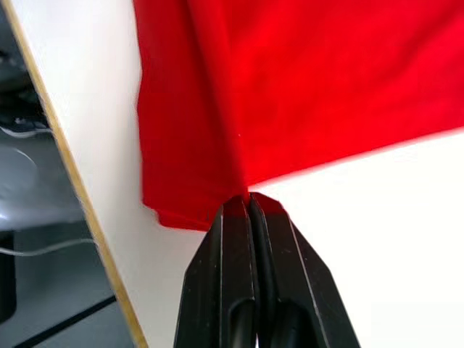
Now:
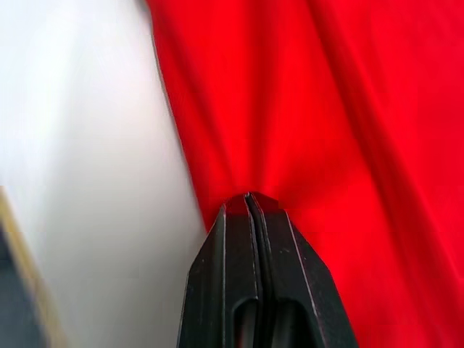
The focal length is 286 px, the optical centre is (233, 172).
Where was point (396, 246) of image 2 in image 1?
[259, 111]
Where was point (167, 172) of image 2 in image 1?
[128, 56]
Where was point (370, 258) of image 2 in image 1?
[239, 115]
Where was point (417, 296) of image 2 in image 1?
[264, 139]
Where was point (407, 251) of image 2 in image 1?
[265, 114]
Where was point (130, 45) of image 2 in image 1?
out of view
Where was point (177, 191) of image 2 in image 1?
[133, 67]
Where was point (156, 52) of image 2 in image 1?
out of view
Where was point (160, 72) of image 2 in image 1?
out of view
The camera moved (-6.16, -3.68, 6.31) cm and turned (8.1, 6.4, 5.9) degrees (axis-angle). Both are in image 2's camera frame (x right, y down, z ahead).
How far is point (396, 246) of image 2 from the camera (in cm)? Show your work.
In image 1: (259, 111)
Lens distortion: small
Without the rotation = (259, 111) rotated by (-8.1, -6.4, -5.9) degrees = (223, 152)
Disparity in x = 223 - 396 = -173 px
Pixels from centre = 223 - 233 = -10 px
Depth = (focal length * move right - pixels from centre * move ahead) / disparity = (286 * (-6.16) - (-10) * 6.31) / (-173) = (-1761.76 - (-63.1)) / (-173) = -1698.66 / (-173) = 9.8 cm
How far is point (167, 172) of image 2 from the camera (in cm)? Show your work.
In image 1: (128, 56)
Lens distortion: small
Without the rotation = (128, 56) rotated by (-8.1, -6.4, -5.9) degrees = (86, 109)
Disparity in x = 86 - 167 = -81 px
Pixels from centre = 86 - 233 = -147 px
Depth = (focal length * move right - pixels from centre * move ahead) / disparity = (286 * (-6.16) - (-147) * 6.31) / (-81) = (-1761.76 - (-927.57)) / (-81) = -834.19 / (-81) = 10.3 cm
